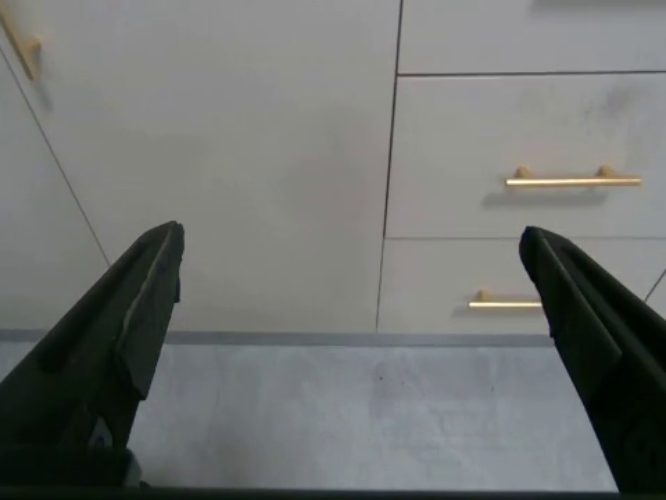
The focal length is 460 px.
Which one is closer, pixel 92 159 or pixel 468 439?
pixel 92 159

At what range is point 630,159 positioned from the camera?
0.500m

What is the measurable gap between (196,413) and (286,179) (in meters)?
0.444

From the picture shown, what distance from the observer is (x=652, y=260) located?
609 millimetres

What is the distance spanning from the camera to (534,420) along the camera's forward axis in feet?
2.363

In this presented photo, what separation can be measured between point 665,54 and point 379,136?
273mm

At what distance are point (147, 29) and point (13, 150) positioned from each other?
0.744 ft

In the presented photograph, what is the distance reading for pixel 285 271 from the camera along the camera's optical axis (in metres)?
0.620

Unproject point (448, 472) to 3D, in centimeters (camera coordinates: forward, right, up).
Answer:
(66.9, 17.1, -32.9)

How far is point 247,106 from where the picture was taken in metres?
0.454

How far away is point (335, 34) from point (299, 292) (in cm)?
35.6

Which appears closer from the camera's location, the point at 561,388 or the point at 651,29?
the point at 651,29

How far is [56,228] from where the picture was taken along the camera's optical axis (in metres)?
0.573

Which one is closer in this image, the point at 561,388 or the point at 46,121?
the point at 46,121

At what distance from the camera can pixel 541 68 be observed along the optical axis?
430mm

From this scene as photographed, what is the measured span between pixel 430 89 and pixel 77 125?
369 millimetres

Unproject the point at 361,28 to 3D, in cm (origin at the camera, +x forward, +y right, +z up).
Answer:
(40.4, 2.5, 19.8)

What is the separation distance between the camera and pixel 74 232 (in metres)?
0.576

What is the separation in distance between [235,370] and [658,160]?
668mm

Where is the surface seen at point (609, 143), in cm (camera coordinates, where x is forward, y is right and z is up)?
(48.6, 29.5, 11.3)

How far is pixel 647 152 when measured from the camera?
1.620 feet
